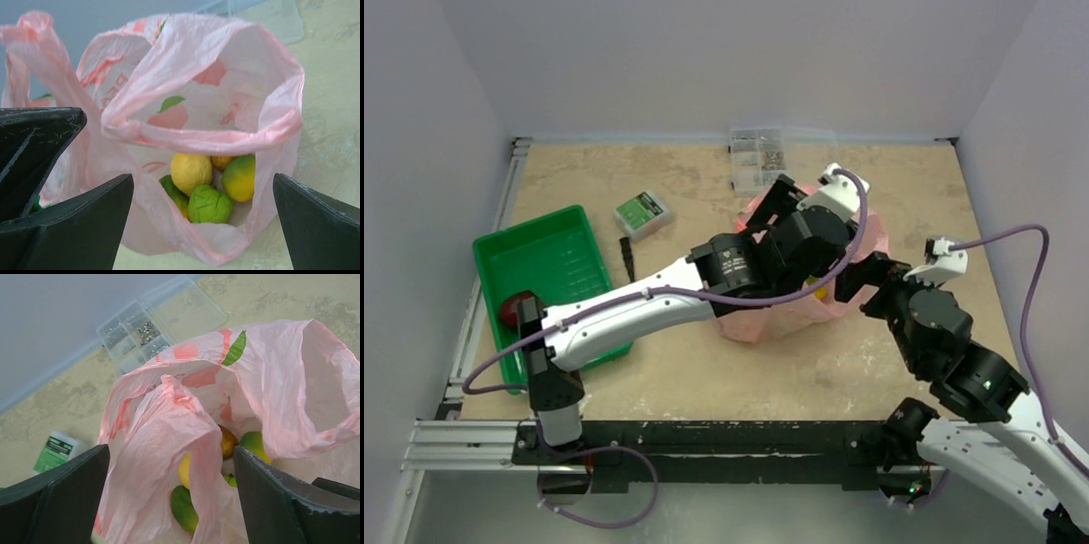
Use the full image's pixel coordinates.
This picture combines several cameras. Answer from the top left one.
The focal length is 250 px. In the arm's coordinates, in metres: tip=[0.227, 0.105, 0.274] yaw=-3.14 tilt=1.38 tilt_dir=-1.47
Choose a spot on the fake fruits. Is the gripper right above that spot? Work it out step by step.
Fake fruits: at (191, 173)
Going straight down, the gripper lands at: (284, 241)
Offset right in the picture ≈ -0.118 m
Offset up in the picture ≈ 0.101 m
Picture right, in the arm's axes = (cos(yaw), sin(yaw)) = (cos(-3.14), sin(-3.14)) = (-1.000, -0.002)
Picture up, in the arm's axes = (-sin(yaw), cos(yaw)) = (0.002, -1.000)
Move = offset right × picture right + offset up × picture up = -0.118 × (-1.000, -0.002) + 0.101 × (0.002, -1.000) = (0.118, -0.101) m
New position = tip + move = (0.227, 0.105) + (0.118, -0.101) = (0.345, 0.004) m
Distance to move = √(0.118² + (-0.101)²) = 0.155 m
Lined up (within 0.02 m)? 0.155 ≥ 0.02, so no
